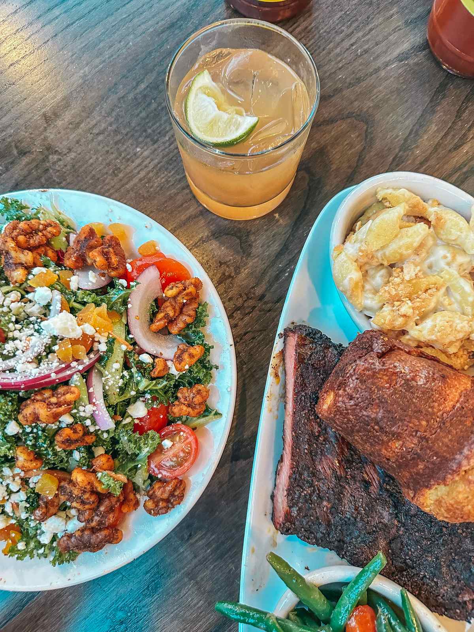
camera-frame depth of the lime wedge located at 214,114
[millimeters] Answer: 303 mm
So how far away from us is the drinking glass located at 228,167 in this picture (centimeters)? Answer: 30.4 cm
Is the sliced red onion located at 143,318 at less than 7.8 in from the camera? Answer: no
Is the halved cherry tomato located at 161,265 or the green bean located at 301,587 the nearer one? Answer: the green bean
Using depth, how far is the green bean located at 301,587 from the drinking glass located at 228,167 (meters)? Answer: 0.221 m
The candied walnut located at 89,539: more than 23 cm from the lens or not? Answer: yes
